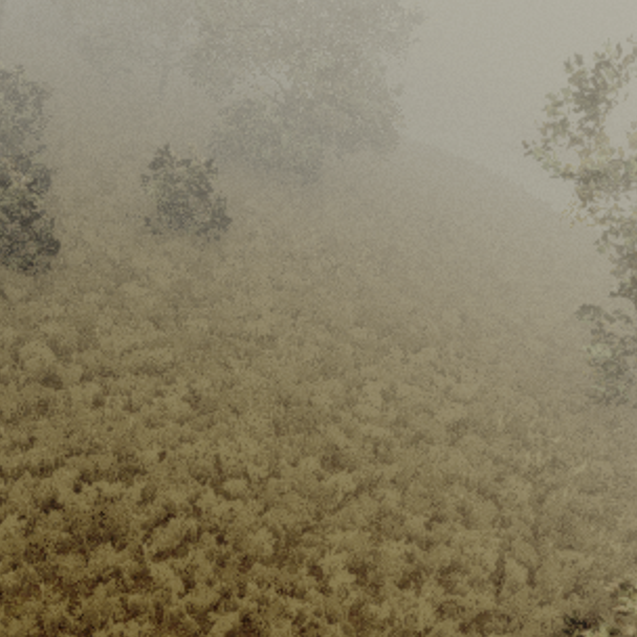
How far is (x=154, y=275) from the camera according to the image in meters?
17.8

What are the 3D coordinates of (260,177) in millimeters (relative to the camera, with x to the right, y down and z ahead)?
(-2490, -6233, 30102)

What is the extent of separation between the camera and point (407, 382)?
16.7 meters

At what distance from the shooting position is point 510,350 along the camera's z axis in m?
19.9

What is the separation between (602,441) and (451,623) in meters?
7.85

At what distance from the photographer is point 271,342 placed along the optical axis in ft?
54.0

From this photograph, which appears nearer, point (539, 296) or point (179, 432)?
point (179, 432)

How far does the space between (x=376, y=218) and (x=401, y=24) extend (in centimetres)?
1142

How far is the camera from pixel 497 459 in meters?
14.7

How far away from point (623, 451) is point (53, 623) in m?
13.4

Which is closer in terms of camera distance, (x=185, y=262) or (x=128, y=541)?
(x=128, y=541)

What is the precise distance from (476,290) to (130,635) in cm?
1832

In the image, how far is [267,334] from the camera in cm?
1734

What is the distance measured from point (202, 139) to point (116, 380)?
2309 cm

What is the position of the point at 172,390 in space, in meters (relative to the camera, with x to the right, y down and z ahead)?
(-3.07, 1.56, 14.35)

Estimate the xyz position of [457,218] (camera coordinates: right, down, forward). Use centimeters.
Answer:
(693, -486, 3302)

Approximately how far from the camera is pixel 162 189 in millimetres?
20581

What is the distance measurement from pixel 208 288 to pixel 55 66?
31505 millimetres

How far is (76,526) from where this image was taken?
401 inches

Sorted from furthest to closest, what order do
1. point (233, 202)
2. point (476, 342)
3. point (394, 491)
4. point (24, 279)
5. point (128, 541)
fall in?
point (233, 202)
point (476, 342)
point (24, 279)
point (394, 491)
point (128, 541)

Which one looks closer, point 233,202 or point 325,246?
point 325,246

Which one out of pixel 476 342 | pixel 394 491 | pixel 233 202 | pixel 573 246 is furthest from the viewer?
pixel 573 246
